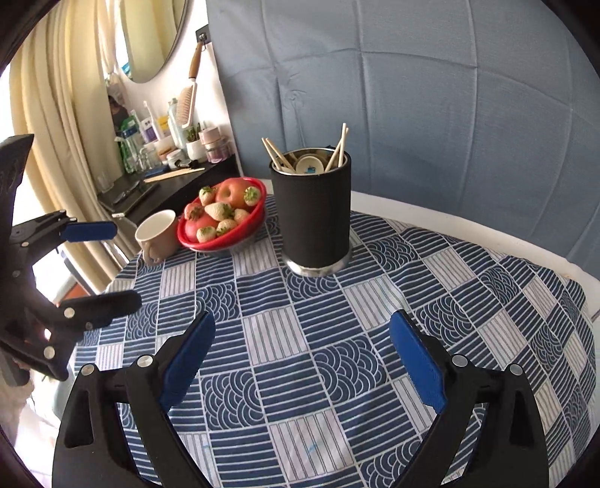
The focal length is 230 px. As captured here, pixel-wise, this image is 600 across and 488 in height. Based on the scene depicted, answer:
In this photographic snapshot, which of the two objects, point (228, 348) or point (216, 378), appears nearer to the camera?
point (216, 378)

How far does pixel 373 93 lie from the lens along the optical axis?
1.109 ft

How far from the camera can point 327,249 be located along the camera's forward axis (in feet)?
1.056

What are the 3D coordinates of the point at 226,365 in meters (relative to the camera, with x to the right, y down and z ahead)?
(-0.091, 0.151, 0.250)

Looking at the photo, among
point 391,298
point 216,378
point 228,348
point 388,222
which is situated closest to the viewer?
point 216,378

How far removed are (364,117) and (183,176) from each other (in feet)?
1.605

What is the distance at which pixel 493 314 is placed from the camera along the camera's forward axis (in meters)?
0.240

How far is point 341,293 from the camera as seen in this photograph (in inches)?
12.52

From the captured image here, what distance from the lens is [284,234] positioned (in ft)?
1.090

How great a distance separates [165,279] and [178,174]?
0.362 meters

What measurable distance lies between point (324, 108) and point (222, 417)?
0.533 meters

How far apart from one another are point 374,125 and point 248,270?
1.146 ft

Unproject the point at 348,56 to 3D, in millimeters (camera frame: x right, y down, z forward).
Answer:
(88, -339, 308)

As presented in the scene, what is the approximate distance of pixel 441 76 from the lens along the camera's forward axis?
0.823 feet

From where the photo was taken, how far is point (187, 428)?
0.183 metres

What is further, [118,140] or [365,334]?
[118,140]

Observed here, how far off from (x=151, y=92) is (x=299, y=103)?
645 mm

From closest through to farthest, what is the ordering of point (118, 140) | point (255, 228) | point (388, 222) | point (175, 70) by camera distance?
point (255, 228) → point (388, 222) → point (175, 70) → point (118, 140)

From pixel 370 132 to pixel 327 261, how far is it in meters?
0.265

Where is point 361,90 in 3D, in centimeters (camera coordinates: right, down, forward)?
(11.3, -28.1, 34.5)

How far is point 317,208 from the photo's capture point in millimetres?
277

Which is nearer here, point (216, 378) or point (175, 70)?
point (216, 378)

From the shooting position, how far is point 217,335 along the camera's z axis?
0.283 metres
